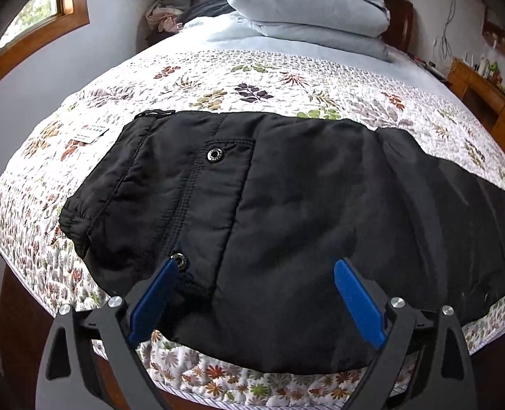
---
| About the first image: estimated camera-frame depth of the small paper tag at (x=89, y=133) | 29.8cm |
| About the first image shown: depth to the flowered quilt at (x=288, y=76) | 45.6cm |
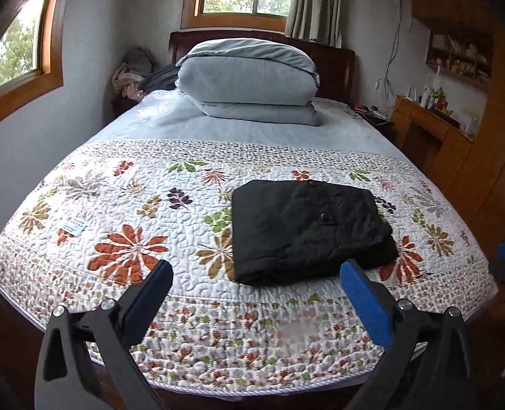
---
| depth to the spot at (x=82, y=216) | 43.2cm |
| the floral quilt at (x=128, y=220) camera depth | 45.6cm |
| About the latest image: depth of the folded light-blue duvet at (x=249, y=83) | 99.3cm |
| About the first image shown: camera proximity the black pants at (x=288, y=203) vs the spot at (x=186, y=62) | the black pants at (x=288, y=203) |
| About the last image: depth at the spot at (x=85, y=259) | 33.7cm |
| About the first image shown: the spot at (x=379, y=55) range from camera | 68.1cm |
